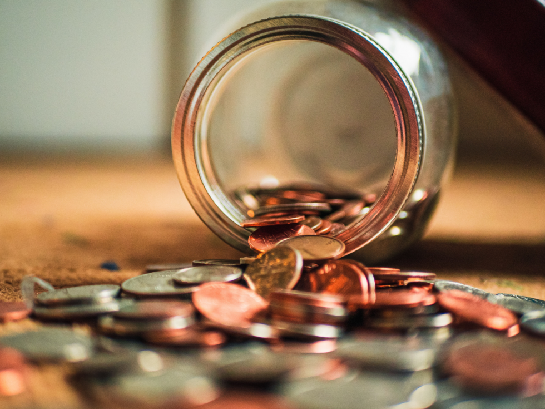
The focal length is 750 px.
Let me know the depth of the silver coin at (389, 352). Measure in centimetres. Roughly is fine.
17 cm.

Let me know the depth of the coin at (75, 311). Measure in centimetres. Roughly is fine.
18 cm.

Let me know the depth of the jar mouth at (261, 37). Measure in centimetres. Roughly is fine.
22 cm.

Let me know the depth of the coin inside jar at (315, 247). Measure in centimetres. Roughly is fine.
20 cm.

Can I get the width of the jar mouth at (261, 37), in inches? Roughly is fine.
3 in.

